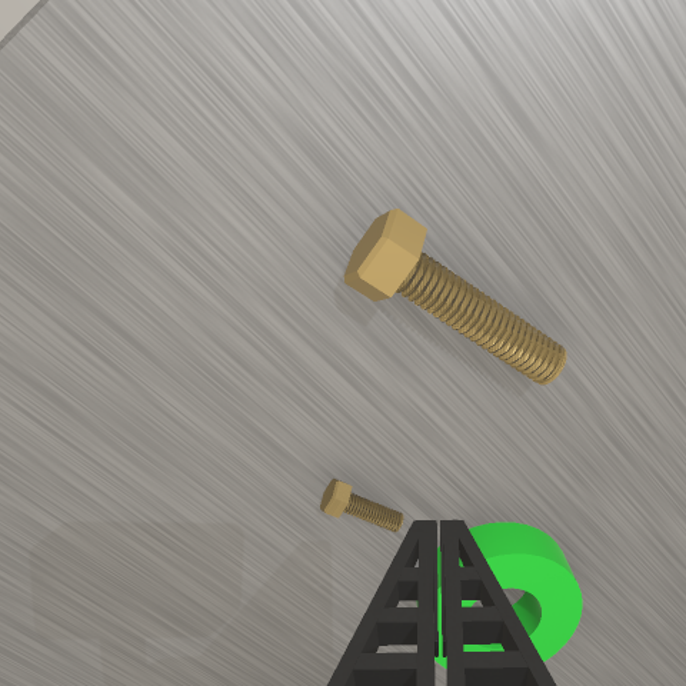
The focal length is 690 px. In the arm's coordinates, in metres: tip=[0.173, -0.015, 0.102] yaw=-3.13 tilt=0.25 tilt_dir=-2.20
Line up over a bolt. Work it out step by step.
Bolt: pixel (446, 296)
Going straight down, the gripper lands at: (388, 327)
Gap right in the image ~ 0.017 m
Gap up in the image ~ 0.017 m
Image right, in the arm's axes = (cos(yaw), sin(yaw)) = (cos(-3.13), sin(-3.13)) = (-1.000, -0.012)
Image up, in the arm's axes = (-sin(yaw), cos(yaw)) = (0.012, -1.000)
Move = gap right * image right + gap up * image up = 0.017 * (-1.000, -0.012) + 0.017 * (0.012, -1.000) = (-0.017, -0.017) m
Target = tip + move = (0.173, -0.015) + (-0.017, -0.017) = (0.156, -0.032) m
Length of the move = sqrt((-0.017)**2 + (-0.017)**2) = 0.024 m
Lined up before moving (within 0.02 m)? 0.024 >= 0.02, so no
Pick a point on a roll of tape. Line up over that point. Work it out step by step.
Roll of tape: pixel (532, 572)
Going straight down, the gripper lands at: (388, 327)
Gap right in the image ~ 0.051 m
Gap up in the image ~ -0.100 m
Image right, in the arm's axes = (cos(yaw), sin(yaw)) = (cos(-3.13), sin(-3.13)) = (-1.000, -0.012)
Image up, in the arm's axes = (-sin(yaw), cos(yaw)) = (0.012, -1.000)
Move = gap right * image right + gap up * image up = 0.051 * (-1.000, -0.012) + (-0.100) * (0.012, -1.000) = (-0.052, 0.099) m
Target = tip + move = (0.173, -0.015) + (-0.052, 0.099) = (0.121, 0.084) m
Length of the move = sqrt((-0.052)**2 + 0.099**2) = 0.112 m
Lined up before moving (within 0.02 m)? 0.112 >= 0.02, so no
